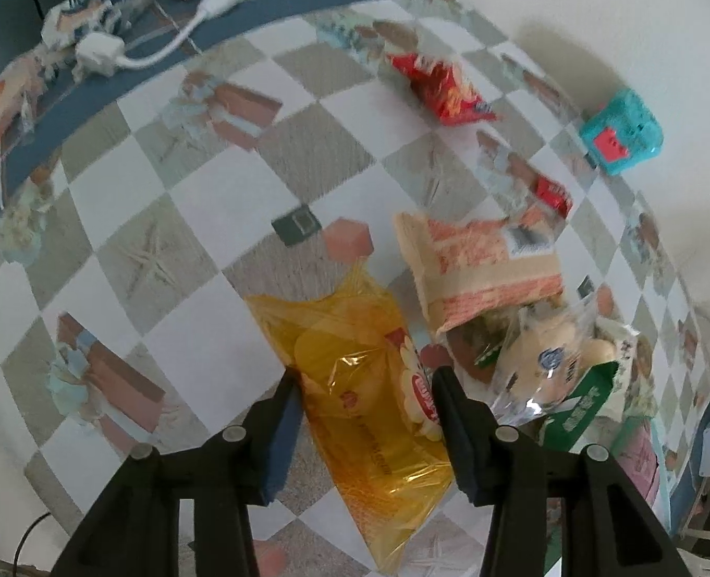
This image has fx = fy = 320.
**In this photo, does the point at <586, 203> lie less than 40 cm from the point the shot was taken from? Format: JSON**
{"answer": true}

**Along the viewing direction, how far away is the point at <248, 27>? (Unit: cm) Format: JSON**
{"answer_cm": 21.2}

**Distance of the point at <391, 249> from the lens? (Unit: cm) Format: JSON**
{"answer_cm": 19.6}

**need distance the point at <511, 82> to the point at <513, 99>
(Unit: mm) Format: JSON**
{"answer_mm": 34}

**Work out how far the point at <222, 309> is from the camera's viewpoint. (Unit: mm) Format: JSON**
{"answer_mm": 166}

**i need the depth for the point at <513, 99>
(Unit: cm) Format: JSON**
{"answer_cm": 26.5}

